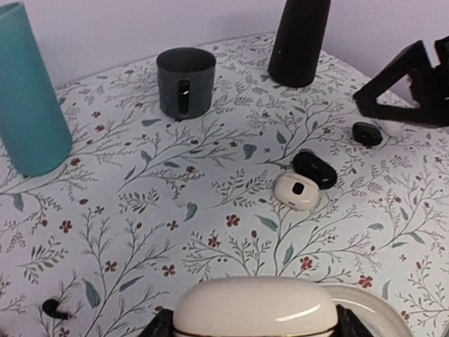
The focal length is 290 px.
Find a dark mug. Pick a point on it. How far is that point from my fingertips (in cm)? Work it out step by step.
Where the fingertips would meet: at (255, 324), depth ≈ 9.4 cm
Dark mug: at (185, 95), depth ≈ 36.3 cm
Ahead = object depth - fingertip depth = 36.3 - 9.4 = 26.9 cm
Right of the fingertips ≈ -9.0 cm
Down from the fingertips ≈ -15.8 cm
Total distance = sqrt(ahead^2 + right^2 + down^2) = sqrt(26.9^2 + (-9.0)^2 + (-15.8)^2) = 32.5 cm
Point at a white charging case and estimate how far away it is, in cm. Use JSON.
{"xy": [229, 319], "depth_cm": 7.5}
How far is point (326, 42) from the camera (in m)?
0.771
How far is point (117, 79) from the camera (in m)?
0.496
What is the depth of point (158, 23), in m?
0.528
